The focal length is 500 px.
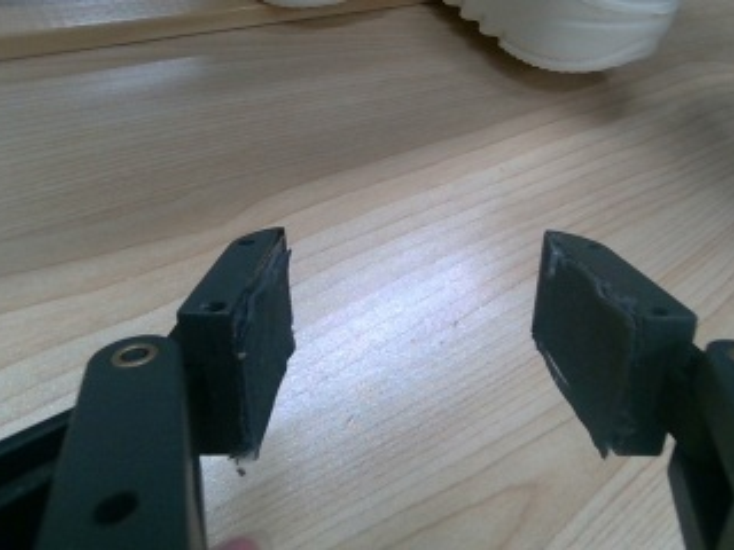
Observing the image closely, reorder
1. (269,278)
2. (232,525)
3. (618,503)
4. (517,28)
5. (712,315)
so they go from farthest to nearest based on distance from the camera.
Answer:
(517,28) > (712,315) > (618,503) > (232,525) > (269,278)

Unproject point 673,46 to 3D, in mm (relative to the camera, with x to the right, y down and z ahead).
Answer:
(202, -150, 319)

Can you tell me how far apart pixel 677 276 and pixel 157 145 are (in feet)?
0.70

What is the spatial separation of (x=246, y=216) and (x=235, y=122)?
1.93 inches

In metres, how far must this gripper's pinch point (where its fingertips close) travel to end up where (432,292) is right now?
0.07

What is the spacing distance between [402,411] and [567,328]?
66 millimetres

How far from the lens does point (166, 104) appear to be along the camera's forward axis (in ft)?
0.66

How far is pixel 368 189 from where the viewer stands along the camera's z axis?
0.643 ft

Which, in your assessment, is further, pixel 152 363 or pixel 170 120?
pixel 170 120

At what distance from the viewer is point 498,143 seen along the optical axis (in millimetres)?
227

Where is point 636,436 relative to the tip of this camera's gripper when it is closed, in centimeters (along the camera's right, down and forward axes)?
(3.7, 3.2, -2.5)

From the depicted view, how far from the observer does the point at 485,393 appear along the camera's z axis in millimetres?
157

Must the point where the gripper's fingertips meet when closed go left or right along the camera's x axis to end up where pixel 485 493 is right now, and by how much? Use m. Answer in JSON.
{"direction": "right", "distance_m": 0.025}

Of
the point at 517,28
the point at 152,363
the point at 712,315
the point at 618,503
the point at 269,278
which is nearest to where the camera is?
the point at 152,363

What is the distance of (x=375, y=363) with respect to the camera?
155 millimetres

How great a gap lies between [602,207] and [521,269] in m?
0.06

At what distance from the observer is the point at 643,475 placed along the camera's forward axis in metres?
0.15

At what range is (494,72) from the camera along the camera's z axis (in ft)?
0.85

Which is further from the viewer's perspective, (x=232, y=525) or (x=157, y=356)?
(x=232, y=525)

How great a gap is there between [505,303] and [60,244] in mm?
148

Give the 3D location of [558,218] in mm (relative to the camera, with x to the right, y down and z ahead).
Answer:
(81, -24, 207)

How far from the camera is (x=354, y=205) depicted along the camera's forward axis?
0.19 meters

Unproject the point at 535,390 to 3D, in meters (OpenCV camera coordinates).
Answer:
(0.055, 0.038, 0.160)

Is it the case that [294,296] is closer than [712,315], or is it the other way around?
[294,296]

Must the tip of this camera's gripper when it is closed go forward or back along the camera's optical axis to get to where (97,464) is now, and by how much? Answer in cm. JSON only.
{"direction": "back", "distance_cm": 5.2}

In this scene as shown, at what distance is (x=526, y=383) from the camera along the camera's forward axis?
16.1cm

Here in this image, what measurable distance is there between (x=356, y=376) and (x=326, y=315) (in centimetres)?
2.3
